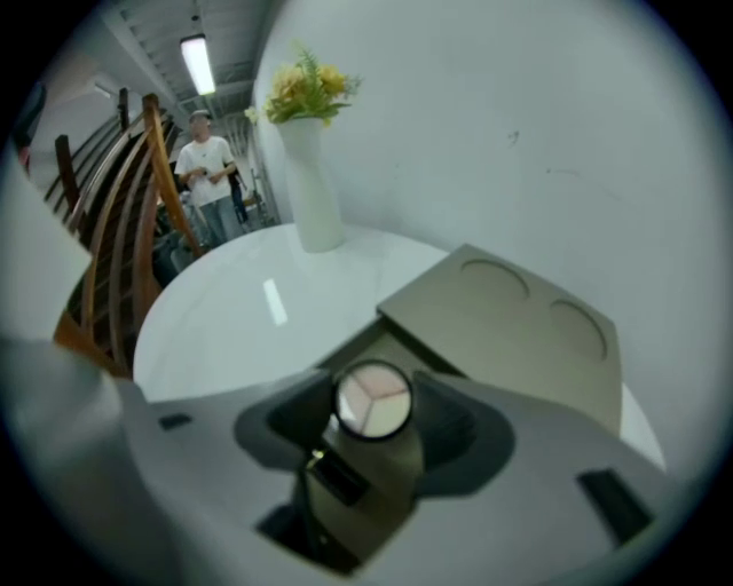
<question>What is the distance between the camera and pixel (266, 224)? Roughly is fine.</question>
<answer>3277 mm.</answer>
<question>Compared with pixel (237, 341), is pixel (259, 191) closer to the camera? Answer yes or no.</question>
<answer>No.</answer>
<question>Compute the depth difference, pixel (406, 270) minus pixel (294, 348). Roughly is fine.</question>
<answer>102 mm.</answer>
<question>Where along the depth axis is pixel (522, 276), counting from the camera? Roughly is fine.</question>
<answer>180 mm.</answer>
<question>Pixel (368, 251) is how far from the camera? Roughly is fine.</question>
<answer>344 mm.</answer>
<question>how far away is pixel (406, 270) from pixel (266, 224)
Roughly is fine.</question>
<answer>4013 mm.</answer>
